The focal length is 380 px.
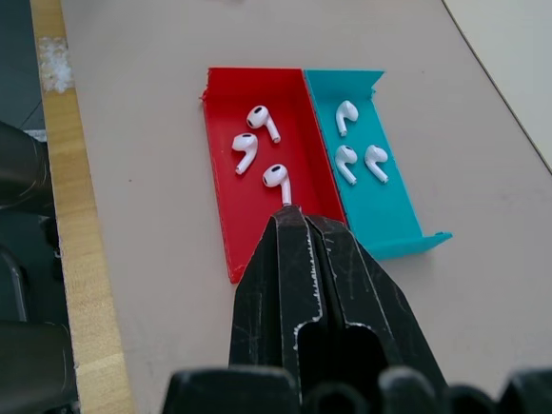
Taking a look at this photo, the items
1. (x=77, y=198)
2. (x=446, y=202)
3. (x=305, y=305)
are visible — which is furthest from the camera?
(x=446, y=202)

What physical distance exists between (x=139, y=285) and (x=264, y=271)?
0.178 metres

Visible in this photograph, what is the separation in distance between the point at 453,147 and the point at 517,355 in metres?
0.172

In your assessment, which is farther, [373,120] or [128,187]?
[373,120]

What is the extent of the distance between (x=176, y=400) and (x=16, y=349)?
0.384 m

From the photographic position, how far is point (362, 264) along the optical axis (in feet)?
0.234

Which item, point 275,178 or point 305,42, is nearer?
point 275,178

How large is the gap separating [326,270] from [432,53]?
384mm

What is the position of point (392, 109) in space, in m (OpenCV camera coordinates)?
(0.104, -0.087, 0.332)

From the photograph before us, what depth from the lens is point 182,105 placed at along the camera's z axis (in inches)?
11.28

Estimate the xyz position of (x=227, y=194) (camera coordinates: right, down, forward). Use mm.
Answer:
(-34, -9, 260)

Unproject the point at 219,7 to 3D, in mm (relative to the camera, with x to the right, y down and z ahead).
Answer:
(-53, -185, 341)

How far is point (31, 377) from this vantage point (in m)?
0.343

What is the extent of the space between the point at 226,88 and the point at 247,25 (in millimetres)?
94

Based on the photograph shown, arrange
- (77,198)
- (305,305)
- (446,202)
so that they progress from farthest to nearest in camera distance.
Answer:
(446,202), (77,198), (305,305)

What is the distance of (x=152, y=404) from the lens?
20.2cm

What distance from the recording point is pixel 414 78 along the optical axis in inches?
14.05

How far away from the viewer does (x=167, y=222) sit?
24.6 centimetres

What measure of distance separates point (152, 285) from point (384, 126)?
22.6cm

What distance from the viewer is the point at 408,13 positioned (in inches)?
15.79

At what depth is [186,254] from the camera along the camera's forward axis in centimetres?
24.0

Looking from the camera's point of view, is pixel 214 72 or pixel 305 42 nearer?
pixel 214 72

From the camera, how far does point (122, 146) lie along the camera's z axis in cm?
26.2
